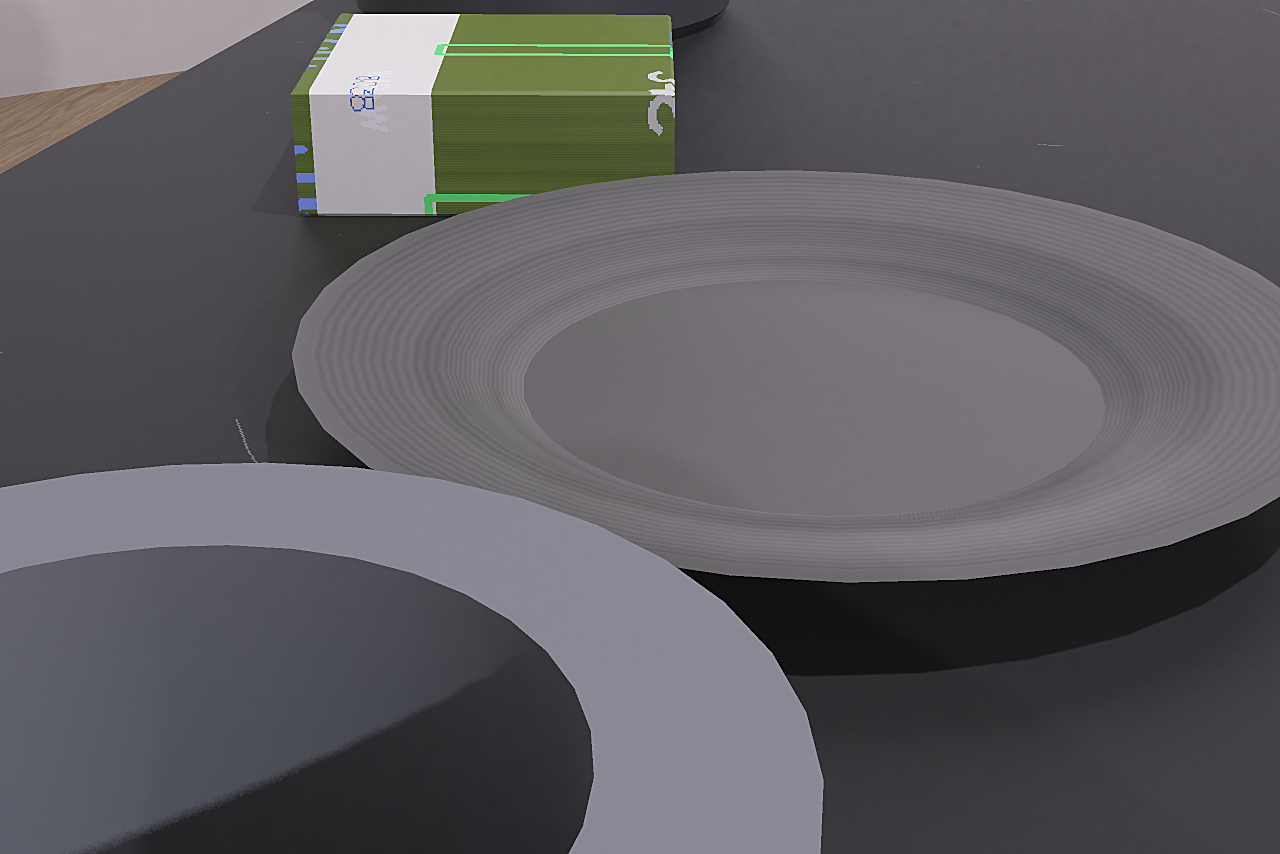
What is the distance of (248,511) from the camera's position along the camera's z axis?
0.20 m

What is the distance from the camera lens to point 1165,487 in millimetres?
283

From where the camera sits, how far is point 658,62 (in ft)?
1.44

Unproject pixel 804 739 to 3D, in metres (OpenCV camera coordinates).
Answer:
(0.014, 0.026, 0.161)

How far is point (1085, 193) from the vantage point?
446mm

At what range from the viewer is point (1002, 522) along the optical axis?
275 mm

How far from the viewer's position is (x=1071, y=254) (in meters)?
0.38

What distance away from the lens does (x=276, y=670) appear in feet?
0.65

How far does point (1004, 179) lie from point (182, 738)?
0.988ft

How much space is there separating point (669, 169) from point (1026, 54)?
0.596 ft

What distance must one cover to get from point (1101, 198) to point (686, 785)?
0.32 meters

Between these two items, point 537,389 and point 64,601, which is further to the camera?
point 537,389

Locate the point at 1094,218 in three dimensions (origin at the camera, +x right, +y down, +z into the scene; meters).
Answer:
(0.091, -0.042, 0.386)

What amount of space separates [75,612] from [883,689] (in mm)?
111

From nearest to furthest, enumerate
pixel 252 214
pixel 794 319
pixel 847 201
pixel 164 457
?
pixel 164 457 → pixel 794 319 → pixel 847 201 → pixel 252 214

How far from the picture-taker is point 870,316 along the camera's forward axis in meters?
0.37

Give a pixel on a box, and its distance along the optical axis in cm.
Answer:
[479,110], 41.9 cm

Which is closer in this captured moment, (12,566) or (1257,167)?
(12,566)
